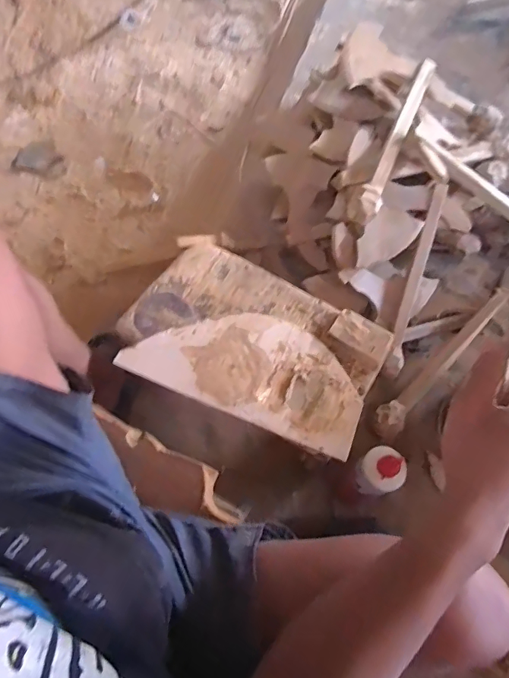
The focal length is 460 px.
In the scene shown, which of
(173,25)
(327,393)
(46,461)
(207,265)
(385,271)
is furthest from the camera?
(173,25)

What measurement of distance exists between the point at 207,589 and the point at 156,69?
1487 millimetres

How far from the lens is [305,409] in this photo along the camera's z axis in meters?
0.698

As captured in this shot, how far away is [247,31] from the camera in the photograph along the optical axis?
5.015 ft

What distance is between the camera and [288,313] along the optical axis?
30.82 inches

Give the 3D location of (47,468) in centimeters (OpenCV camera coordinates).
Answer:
(-22.4, 14.0, 50.3)

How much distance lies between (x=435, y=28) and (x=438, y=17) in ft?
0.162

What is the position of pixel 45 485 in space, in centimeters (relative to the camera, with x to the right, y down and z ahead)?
(-22.6, 15.9, 50.4)

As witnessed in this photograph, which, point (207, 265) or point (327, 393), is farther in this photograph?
point (207, 265)

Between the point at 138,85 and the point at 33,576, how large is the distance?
1413mm

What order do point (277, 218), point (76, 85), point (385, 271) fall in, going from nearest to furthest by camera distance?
point (385, 271)
point (277, 218)
point (76, 85)

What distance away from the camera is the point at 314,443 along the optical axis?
2.225 ft

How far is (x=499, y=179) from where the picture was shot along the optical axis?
913mm

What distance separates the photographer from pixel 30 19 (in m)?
1.521

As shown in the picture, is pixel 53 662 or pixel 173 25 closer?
pixel 53 662

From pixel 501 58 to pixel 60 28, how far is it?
1.400 meters

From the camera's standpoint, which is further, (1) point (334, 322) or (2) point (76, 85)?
(2) point (76, 85)

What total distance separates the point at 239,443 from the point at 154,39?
1361mm

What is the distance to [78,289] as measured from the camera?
1.023m

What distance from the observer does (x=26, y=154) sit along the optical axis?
1.261m

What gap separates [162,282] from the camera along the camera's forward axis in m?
0.791

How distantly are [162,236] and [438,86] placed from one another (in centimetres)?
67.8

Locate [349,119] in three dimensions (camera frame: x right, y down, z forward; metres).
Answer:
(0.195, -0.449, 0.951)
